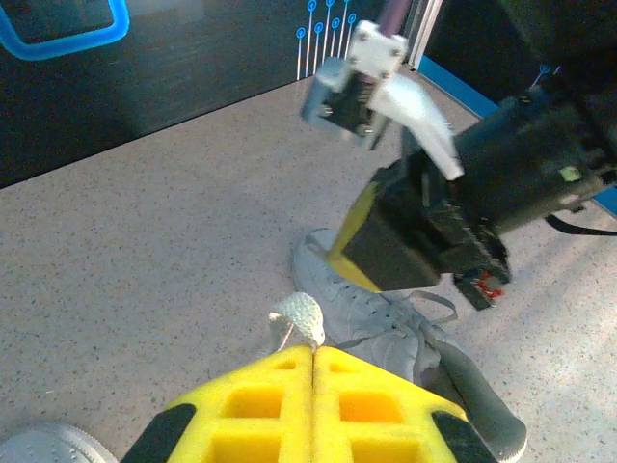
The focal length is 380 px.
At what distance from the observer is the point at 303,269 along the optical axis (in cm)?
41.4

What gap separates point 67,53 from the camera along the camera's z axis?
16.81 inches

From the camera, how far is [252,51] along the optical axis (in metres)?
0.577

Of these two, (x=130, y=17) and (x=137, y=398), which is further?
(x=130, y=17)

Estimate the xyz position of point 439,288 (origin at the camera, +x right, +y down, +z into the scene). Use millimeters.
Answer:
(160, 71, 457)

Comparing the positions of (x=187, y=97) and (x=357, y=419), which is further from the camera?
(x=187, y=97)

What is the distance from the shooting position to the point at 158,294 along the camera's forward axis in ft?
1.375

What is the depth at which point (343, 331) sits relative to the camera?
1.157 feet

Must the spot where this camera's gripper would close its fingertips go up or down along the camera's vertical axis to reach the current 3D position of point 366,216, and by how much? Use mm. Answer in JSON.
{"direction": "up", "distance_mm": 42}

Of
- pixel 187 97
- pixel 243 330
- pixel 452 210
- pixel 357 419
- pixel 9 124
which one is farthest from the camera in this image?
pixel 187 97

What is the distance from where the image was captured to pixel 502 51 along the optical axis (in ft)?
2.160

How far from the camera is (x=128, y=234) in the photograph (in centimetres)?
46.0

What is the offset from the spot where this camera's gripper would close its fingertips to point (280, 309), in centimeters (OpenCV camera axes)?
(-0.9, -1.4, 0.6)

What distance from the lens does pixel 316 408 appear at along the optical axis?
63 mm

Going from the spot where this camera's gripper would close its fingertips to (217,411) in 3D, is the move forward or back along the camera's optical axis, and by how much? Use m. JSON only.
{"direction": "back", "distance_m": 0.030}

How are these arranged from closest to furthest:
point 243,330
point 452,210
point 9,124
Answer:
1. point 452,210
2. point 243,330
3. point 9,124

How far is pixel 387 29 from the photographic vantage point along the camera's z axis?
0.144 metres

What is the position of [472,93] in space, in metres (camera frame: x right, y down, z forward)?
(0.322, -0.270, 0.731)

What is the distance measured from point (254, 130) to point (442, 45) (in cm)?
44.2

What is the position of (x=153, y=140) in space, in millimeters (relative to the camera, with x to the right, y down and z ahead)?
(-230, -135, 555)

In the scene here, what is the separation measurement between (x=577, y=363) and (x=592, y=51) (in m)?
0.410

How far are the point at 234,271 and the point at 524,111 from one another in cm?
35.0

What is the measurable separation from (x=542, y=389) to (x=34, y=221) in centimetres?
61.9

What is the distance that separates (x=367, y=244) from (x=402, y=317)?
0.141 m

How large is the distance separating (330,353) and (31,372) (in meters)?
0.405

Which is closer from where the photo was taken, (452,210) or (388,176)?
(452,210)

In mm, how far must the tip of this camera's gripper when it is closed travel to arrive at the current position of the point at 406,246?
118
